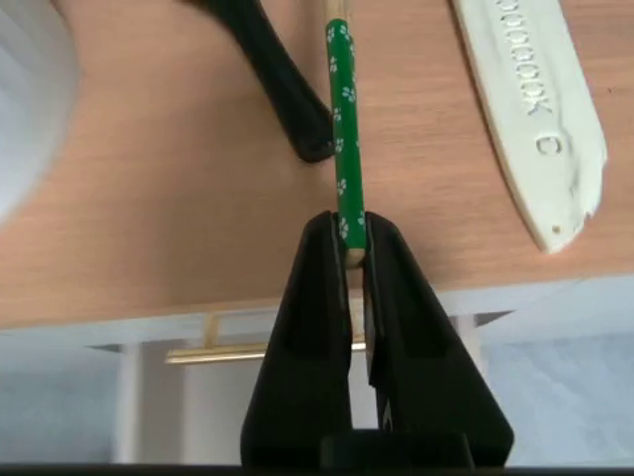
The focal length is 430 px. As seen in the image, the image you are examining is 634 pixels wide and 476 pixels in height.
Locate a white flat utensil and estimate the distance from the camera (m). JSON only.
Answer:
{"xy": [528, 122], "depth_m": 0.187}

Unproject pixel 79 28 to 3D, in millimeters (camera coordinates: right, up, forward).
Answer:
(-128, 113, 230)

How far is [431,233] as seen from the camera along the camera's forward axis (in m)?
0.183

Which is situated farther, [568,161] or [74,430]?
[74,430]

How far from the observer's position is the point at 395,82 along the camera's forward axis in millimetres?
211

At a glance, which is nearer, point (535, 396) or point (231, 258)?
point (231, 258)

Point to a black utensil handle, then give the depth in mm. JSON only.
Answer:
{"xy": [276, 81], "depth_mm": 199}

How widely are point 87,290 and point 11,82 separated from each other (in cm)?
9.0

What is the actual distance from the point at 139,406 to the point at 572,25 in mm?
462

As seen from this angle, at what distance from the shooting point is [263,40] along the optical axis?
204mm

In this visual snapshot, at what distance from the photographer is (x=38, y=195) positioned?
0.199 metres

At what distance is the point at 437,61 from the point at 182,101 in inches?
5.09

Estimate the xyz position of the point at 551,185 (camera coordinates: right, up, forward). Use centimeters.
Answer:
(9.8, 2.2, 17.7)

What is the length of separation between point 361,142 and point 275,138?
0.041 m

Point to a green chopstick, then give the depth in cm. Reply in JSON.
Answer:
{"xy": [346, 119], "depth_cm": 13.0}

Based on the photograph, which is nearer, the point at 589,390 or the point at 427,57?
the point at 427,57

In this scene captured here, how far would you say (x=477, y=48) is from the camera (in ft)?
0.656

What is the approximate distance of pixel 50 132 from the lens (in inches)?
7.60

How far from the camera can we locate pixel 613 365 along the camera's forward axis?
876 millimetres

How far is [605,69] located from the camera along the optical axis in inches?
8.16
